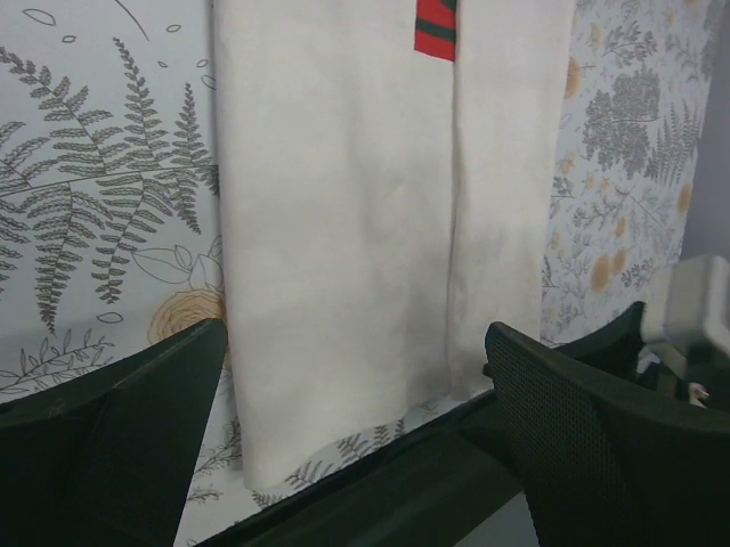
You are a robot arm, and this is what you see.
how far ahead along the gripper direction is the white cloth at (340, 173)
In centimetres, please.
approx. 10.9 centimetres
